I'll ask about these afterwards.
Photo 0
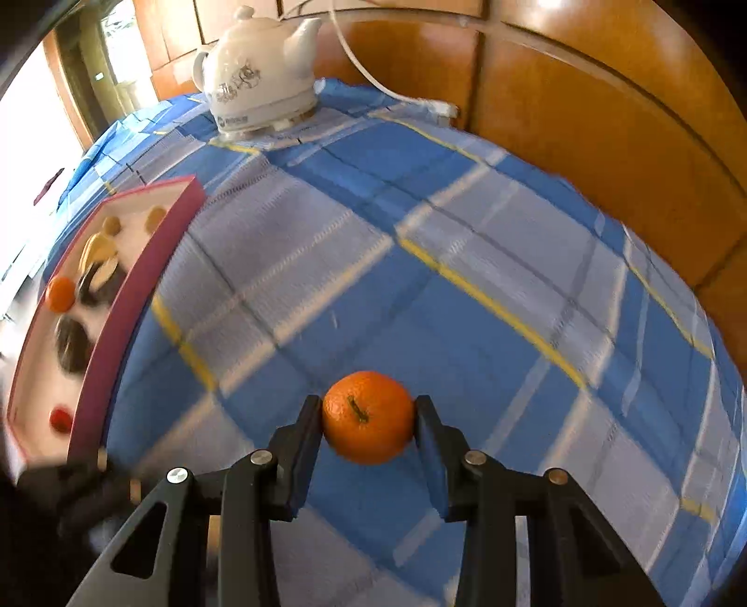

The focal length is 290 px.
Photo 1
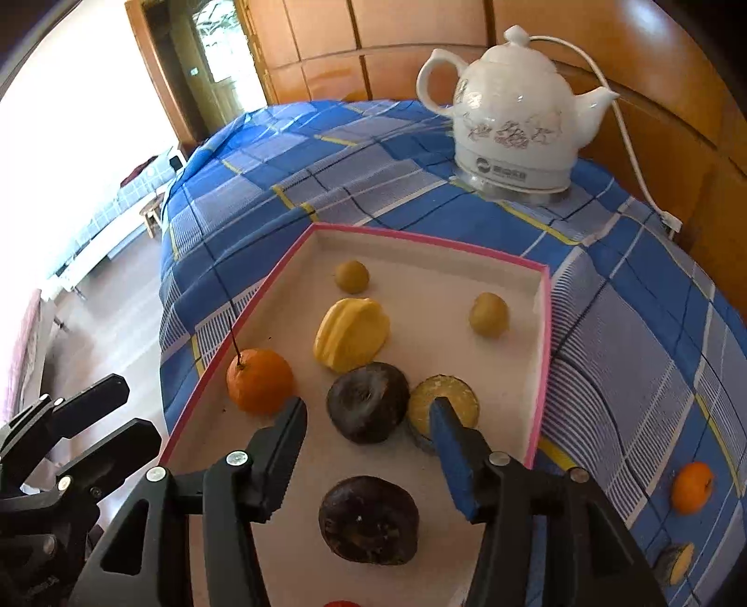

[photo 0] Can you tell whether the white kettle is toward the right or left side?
left

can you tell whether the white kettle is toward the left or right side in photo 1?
right

